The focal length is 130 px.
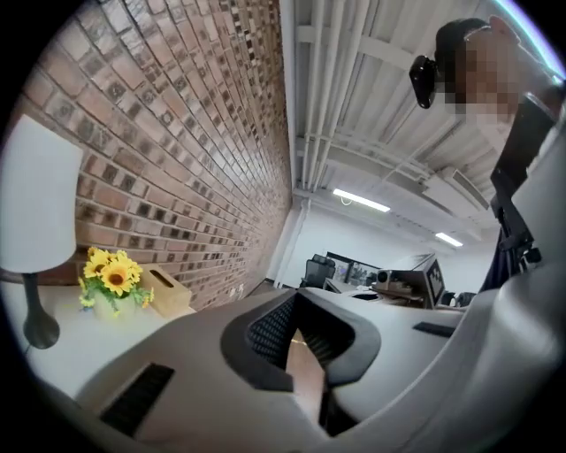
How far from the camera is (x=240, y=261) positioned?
4.461ft

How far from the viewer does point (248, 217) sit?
1.25 meters

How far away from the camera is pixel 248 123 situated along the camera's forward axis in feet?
2.33

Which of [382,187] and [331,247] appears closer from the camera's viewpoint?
[382,187]

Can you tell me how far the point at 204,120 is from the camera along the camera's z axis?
0.43 m

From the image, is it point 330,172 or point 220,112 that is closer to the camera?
point 220,112

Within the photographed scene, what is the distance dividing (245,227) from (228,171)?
637 millimetres

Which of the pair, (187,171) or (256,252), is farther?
(256,252)

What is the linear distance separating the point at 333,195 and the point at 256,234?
2429mm

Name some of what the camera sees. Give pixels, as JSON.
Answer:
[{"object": "lamp", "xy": [35, 204]}]

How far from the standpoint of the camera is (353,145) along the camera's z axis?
173.4cm

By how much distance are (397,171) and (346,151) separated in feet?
2.99

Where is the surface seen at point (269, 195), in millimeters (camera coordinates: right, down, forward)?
(-286, -315, 1631)

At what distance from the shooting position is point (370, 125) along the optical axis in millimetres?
1401

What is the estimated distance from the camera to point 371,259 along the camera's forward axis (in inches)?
130.57

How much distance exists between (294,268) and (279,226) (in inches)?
45.23

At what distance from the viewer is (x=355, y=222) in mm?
3558

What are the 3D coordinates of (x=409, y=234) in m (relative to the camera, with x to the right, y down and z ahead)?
(3.405, 0.405, 3.161)
